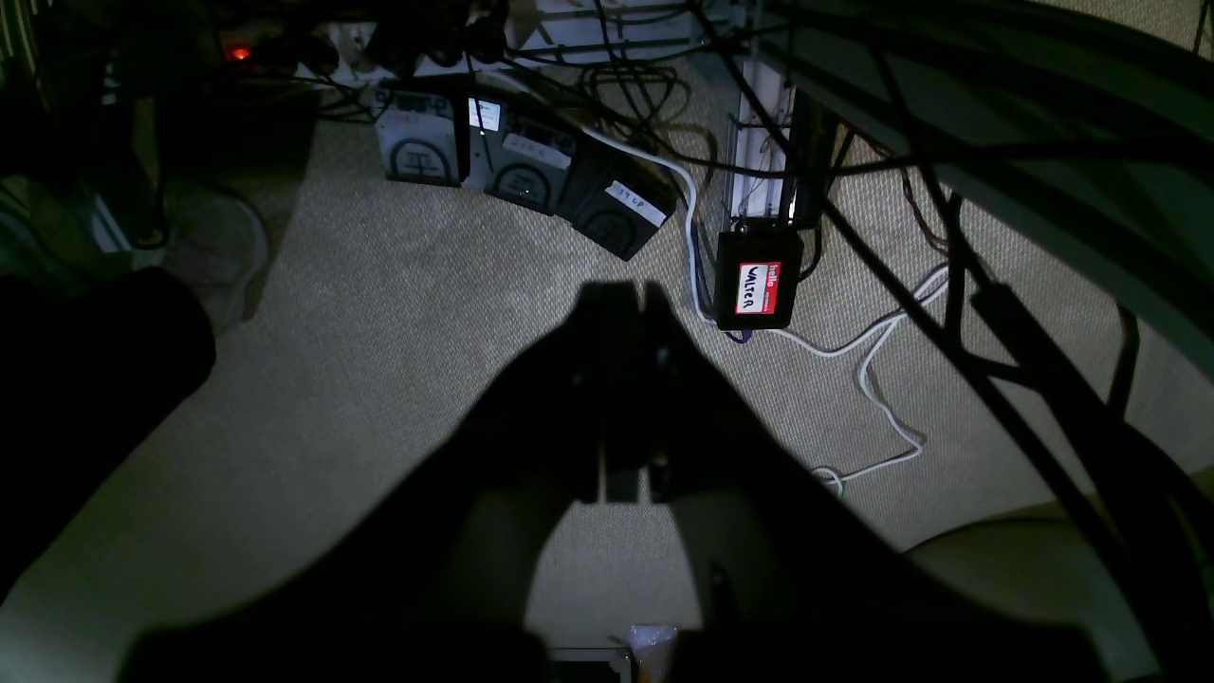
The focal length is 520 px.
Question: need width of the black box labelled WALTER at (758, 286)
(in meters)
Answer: Around 0.103 m.

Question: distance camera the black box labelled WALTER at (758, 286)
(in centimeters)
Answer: Around 67.3 cm.

